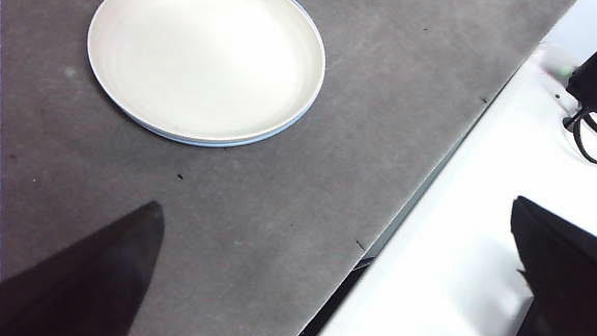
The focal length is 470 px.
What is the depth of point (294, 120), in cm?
42.9
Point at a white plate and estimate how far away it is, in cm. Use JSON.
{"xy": [203, 52], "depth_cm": 44.8}
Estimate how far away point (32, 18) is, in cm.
42.5
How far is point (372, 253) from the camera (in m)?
0.393
